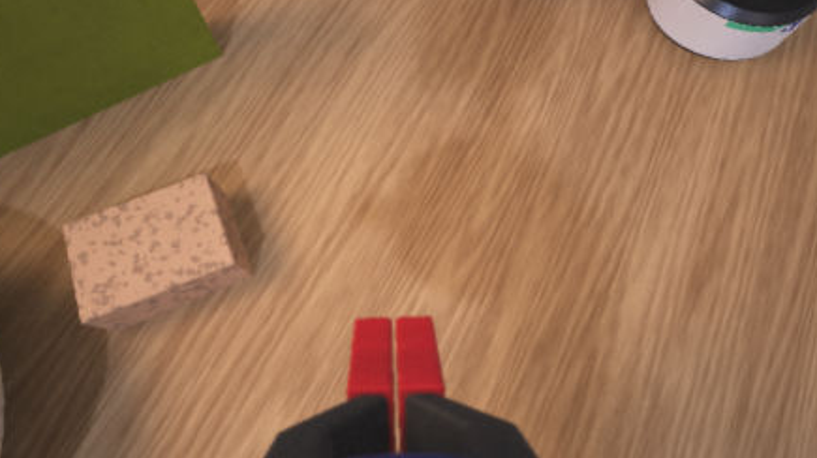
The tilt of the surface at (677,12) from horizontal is 90 degrees.
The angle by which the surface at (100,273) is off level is 0 degrees.
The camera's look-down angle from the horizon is 70 degrees.
